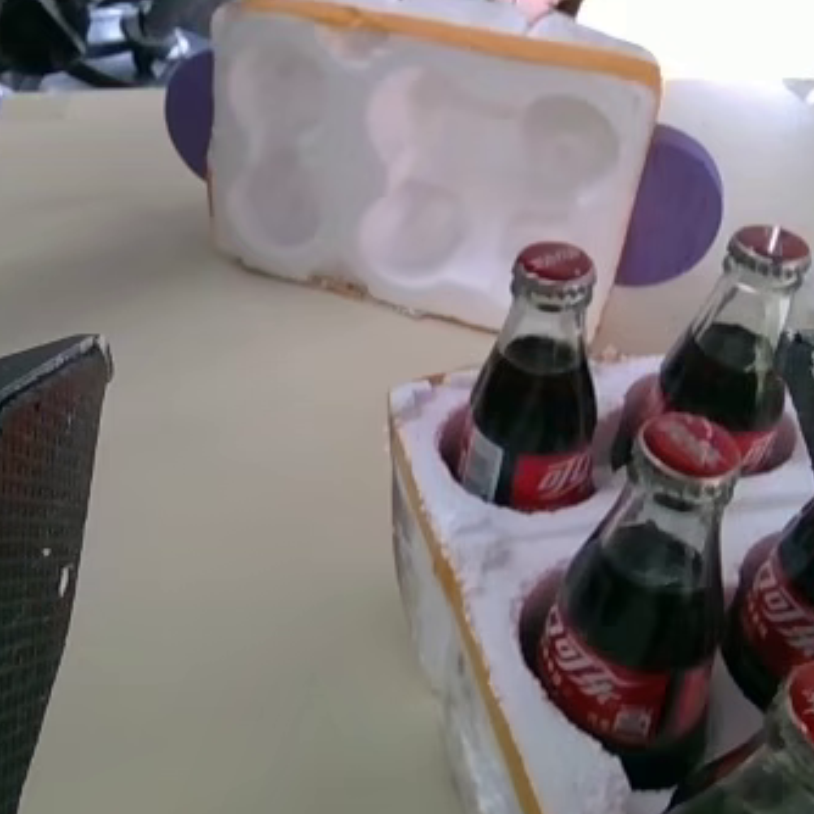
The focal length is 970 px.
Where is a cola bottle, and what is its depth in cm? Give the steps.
Pixel: (534, 398)
Edges: (525, 510), (534, 245)
Size in pixels = sqrt((534 - 525)**2 + (510 - 245)**2) = 265 px
Real size ~ 10.0 cm
Distance from the camera = focal length * real size / size in pixels = 970 * 10.0 / 265 = 36.6 cm
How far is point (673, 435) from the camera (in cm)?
26.1
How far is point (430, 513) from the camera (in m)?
0.357
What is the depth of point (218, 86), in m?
0.574
